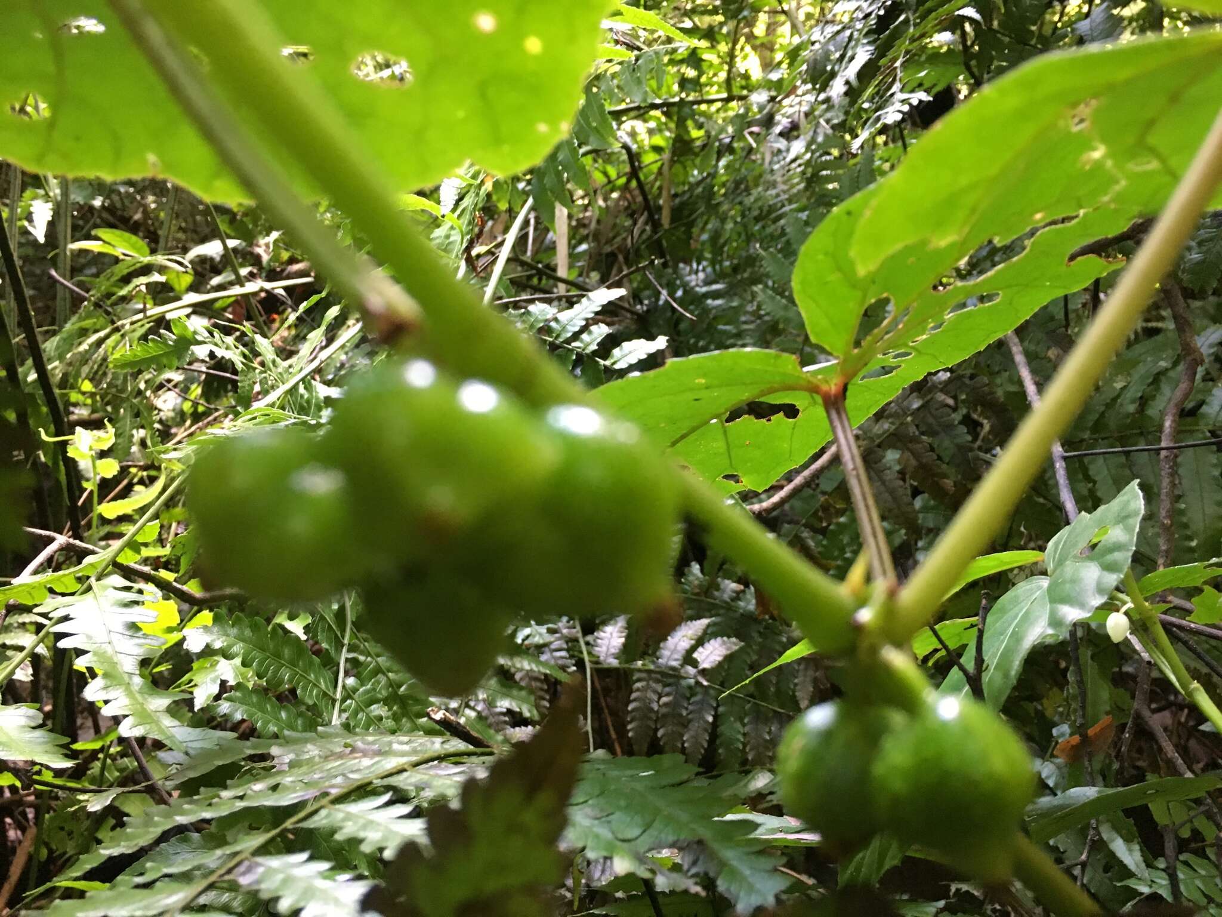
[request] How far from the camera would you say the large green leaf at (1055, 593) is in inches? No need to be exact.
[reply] Around 8 inches
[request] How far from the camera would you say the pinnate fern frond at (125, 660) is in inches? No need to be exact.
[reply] Around 10 inches
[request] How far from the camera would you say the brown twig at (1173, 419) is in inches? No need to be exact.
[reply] Around 12 inches
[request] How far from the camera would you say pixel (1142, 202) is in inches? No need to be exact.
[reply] Around 6 inches
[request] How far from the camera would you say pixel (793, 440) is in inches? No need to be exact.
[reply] Around 8 inches
